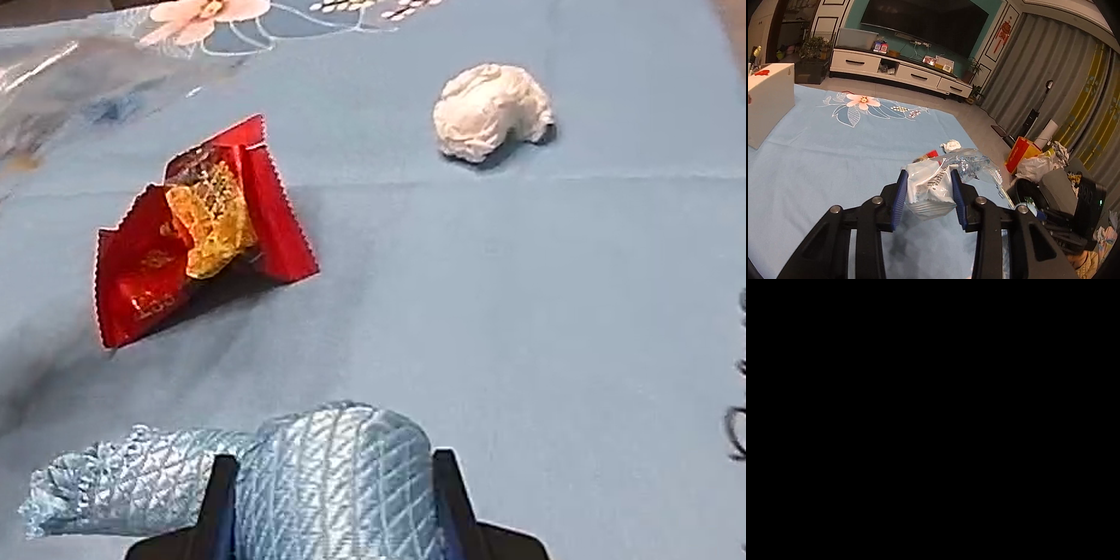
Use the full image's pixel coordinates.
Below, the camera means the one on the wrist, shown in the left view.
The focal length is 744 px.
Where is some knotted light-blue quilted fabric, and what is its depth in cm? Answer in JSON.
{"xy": [352, 542], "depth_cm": 9.3}
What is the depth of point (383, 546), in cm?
9.3
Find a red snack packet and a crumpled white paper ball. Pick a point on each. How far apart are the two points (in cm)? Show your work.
Red snack packet: at (200, 239), depth ≈ 27.8 cm
Crumpled white paper ball: at (489, 114), depth ≈ 29.2 cm
Gap across the image ≈ 12.5 cm
Depth gap = 29.2 − 27.8 = 1.4 cm
Distance = √(gap across the image² + depth gap²) = √(12.5² + 1.4²) = 12.6 cm
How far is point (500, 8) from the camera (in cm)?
41.6
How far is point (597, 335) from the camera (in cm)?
22.8
